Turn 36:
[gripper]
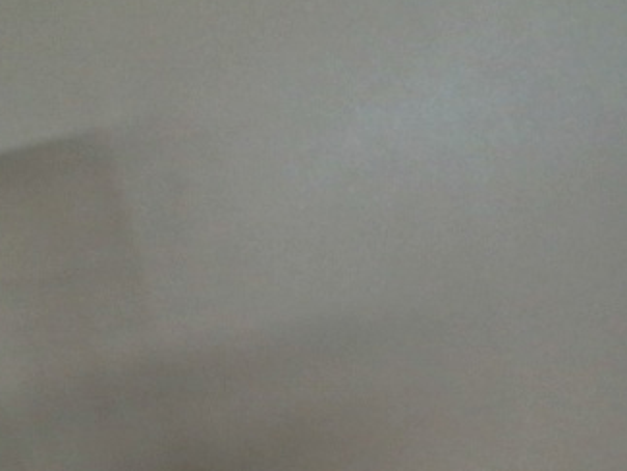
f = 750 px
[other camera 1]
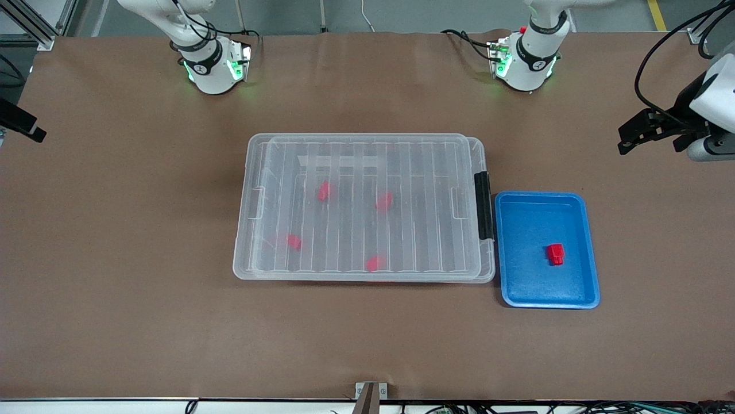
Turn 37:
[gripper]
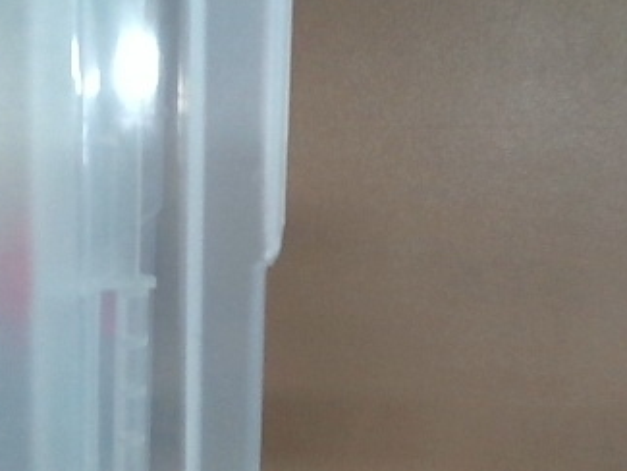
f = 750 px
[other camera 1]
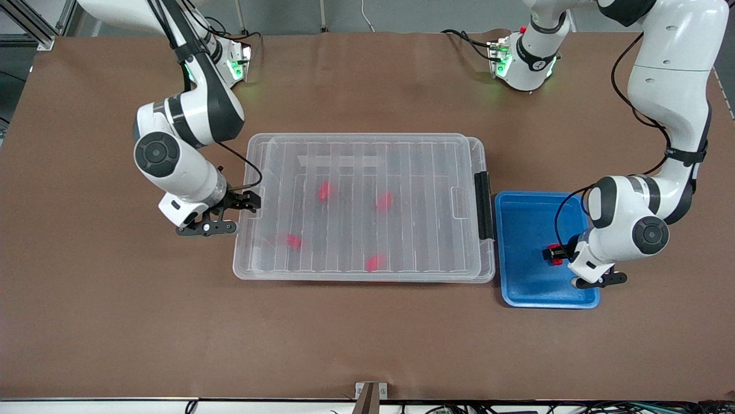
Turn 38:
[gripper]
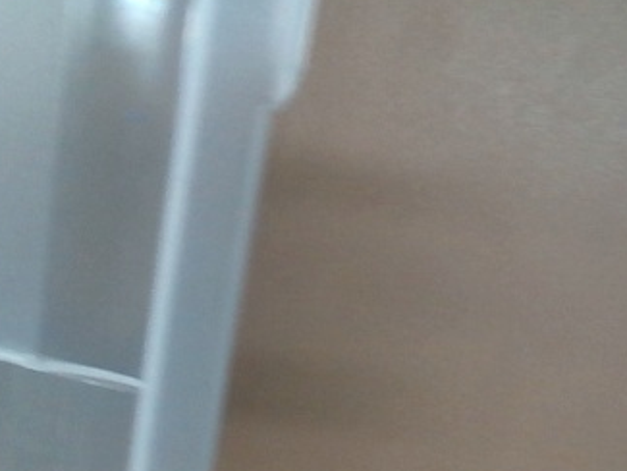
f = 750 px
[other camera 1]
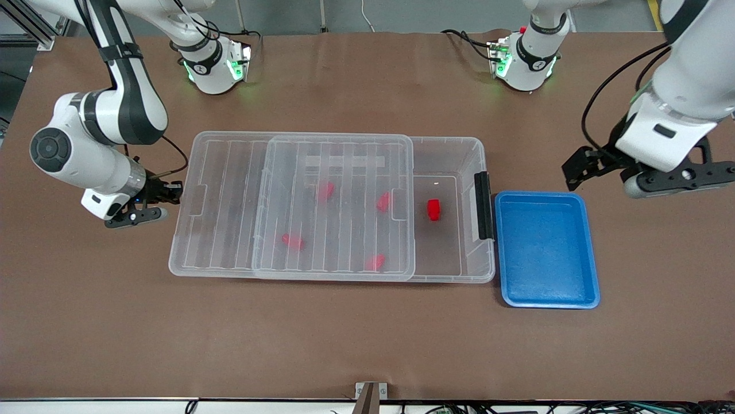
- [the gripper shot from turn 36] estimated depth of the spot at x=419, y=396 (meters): 0.629
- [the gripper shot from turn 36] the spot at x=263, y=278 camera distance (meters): 0.633
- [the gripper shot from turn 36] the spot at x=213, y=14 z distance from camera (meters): 0.628
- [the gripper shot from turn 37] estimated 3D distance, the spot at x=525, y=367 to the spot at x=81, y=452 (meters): 0.187
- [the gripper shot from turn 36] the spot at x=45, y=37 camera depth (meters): 0.636
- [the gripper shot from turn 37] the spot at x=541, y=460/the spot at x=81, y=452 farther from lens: spot at x=541, y=460
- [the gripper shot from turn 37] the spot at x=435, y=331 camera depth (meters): 0.312
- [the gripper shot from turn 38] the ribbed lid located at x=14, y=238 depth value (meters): 0.310
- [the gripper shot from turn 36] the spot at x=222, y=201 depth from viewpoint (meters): 0.633
